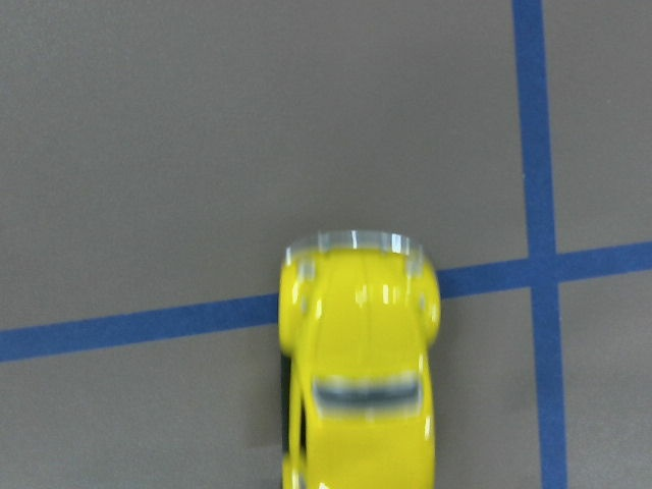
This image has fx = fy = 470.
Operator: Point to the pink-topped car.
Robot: Not in frame
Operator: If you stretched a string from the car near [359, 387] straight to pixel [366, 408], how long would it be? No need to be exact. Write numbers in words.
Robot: Five millimetres
